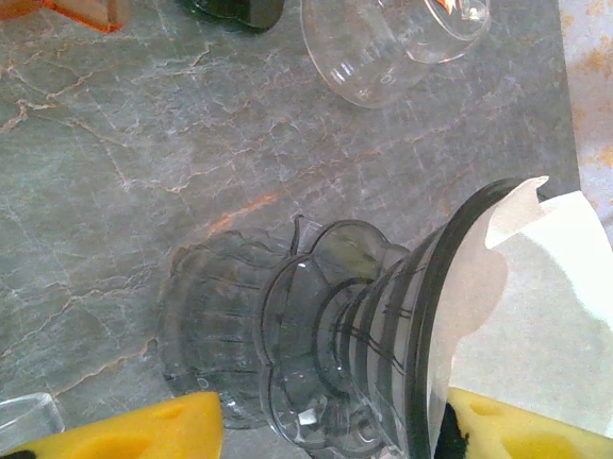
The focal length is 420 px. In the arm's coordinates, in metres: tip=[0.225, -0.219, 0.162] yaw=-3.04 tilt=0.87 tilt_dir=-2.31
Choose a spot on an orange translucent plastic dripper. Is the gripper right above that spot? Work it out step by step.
Orange translucent plastic dripper: pixel (110, 18)
Going straight down, the gripper lands at: (126, 347)
Error right in the picture ~ -0.024 m
Error up in the picture ~ 0.138 m
Picture right, in the arm's axes = (cos(yaw), sin(yaw)) = (cos(-3.04), sin(-3.04)) = (-0.995, -0.101)
Picture up, in the arm's axes = (-sin(yaw), cos(yaw)) = (0.101, -0.995)
Move = error right * picture right + error up * picture up = -0.024 * (-0.995, -0.101) + 0.138 * (0.101, -0.995) = (0.038, -0.135) m
New position = tip + move = (0.225, -0.219) + (0.038, -0.135) = (0.263, -0.354) m
Distance to move = sqrt(0.038**2 + (-0.135)**2) = 0.140 m
Lined up (within 0.02 m)? 0.140 >= 0.02, so no
